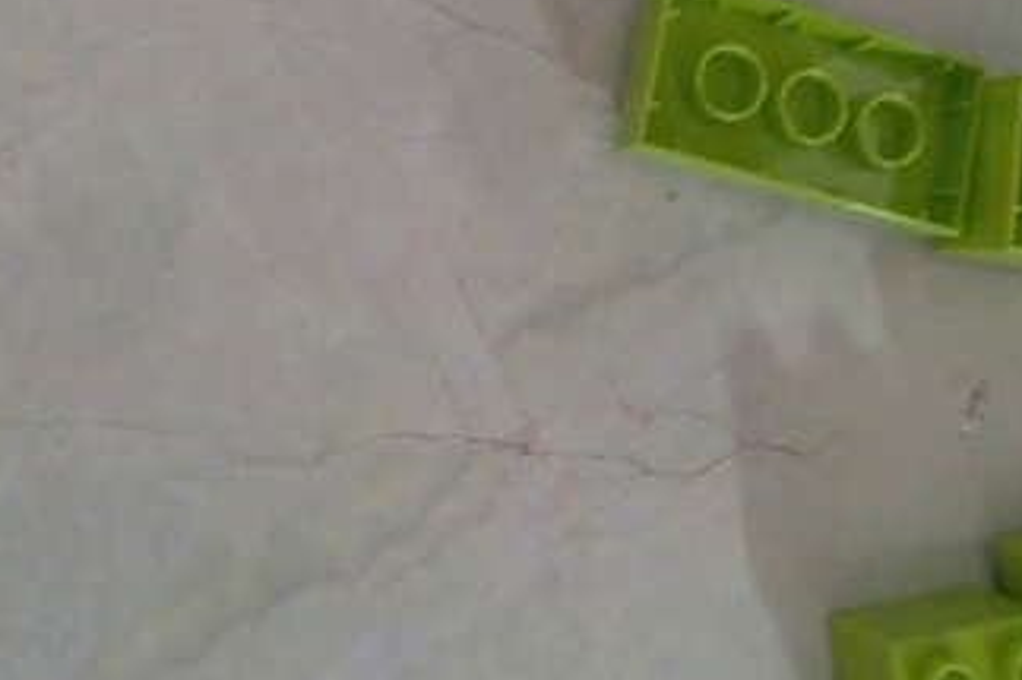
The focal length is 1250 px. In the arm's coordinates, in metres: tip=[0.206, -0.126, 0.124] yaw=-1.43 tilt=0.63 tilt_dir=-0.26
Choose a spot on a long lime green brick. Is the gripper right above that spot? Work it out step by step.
Long lime green brick: at (760, 90)
Where the gripper would land: (222, 459)
Gap right in the picture ≈ 0.088 m
Gap up in the picture ≈ 0.060 m
Picture right, in the arm's axes = (cos(yaw), sin(yaw)) = (cos(-1.43), sin(-1.43)) = (0.140, -0.990)
Picture up, in the arm's axes = (-sin(yaw), cos(yaw)) = (0.990, 0.140)
Move = gap right * picture right + gap up * picture up = 0.088 * (0.140, -0.990) + 0.060 * (0.990, 0.140) = (0.072, -0.079) m
New position = tip + move = (0.206, -0.126) + (0.072, -0.079) = (0.278, -0.205) m
Length of the move = sqrt(0.072^2 + (-0.079)^2) = 0.107 m
Lined up (within 0.02 m)? 0.107 >= 0.02, so no
